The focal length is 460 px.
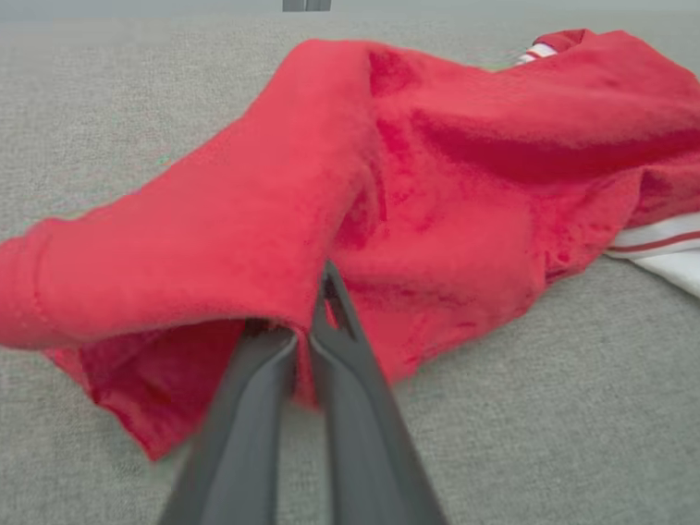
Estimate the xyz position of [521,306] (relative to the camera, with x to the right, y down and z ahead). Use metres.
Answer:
(0.068, 0.018, 0.194)

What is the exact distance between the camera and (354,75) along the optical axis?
0.165 m

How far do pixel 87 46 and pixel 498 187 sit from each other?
0.291m

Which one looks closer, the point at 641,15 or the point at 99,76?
the point at 99,76

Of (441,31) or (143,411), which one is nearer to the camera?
(143,411)

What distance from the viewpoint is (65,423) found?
14.5 cm

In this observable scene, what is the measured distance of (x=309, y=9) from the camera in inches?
26.50

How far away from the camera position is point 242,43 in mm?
319

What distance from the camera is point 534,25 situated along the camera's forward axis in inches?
16.37

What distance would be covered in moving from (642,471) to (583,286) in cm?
7.7

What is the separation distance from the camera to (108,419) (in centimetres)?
14.9

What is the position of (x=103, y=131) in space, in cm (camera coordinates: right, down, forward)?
(-13.6, -7.3, 23.1)

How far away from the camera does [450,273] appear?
0.562 feet

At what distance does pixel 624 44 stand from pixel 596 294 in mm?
177

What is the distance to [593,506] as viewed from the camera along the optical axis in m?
0.171

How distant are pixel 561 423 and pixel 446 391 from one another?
4.5 centimetres

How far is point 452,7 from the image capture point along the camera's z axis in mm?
740

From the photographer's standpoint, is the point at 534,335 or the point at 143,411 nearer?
the point at 143,411

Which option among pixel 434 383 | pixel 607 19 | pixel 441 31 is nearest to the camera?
pixel 434 383

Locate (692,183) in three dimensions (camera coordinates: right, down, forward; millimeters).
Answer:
(156, -37, 223)

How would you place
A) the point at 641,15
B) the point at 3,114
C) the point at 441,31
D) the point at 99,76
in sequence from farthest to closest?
the point at 641,15
the point at 441,31
the point at 99,76
the point at 3,114

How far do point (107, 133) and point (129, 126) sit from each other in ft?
0.043

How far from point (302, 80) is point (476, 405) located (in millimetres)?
136
